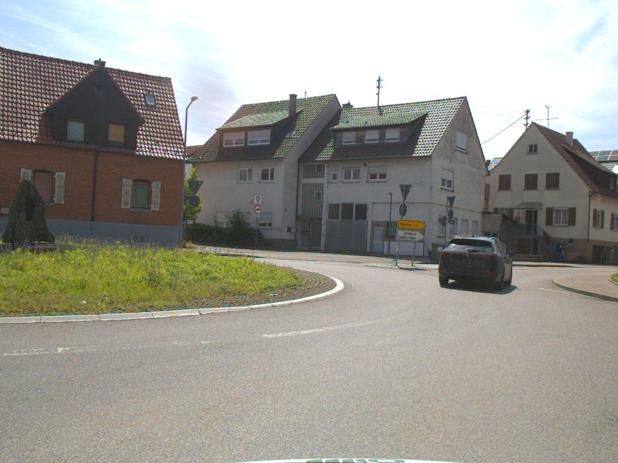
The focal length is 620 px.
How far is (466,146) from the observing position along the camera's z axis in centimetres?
4439

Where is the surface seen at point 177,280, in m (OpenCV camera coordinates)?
(-2.50, 0.89, 11.89)

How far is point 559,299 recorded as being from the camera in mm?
15436

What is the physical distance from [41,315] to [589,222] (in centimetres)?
4552

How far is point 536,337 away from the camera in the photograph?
913 centimetres

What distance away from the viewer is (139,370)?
6327mm

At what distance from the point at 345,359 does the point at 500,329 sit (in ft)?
12.1

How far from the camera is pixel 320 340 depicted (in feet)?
27.1

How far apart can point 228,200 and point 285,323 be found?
38.9m

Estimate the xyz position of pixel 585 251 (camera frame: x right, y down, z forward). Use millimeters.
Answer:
(20838, 1426, 46584)

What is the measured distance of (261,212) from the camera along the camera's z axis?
42.8 meters

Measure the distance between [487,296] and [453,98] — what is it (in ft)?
102

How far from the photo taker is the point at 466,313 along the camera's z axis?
11489 millimetres

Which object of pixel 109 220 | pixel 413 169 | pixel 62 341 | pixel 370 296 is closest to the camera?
pixel 62 341

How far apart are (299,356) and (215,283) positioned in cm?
505

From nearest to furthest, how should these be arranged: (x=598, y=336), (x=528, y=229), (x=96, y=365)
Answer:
(x=96, y=365), (x=598, y=336), (x=528, y=229)

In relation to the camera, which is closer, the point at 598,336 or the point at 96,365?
the point at 96,365

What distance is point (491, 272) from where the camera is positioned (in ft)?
54.7

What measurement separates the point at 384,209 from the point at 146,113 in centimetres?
1639

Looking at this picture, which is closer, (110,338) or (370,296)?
(110,338)

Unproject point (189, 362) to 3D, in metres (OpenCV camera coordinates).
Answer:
(-1.28, 1.33, 6.72)

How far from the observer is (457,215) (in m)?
43.4
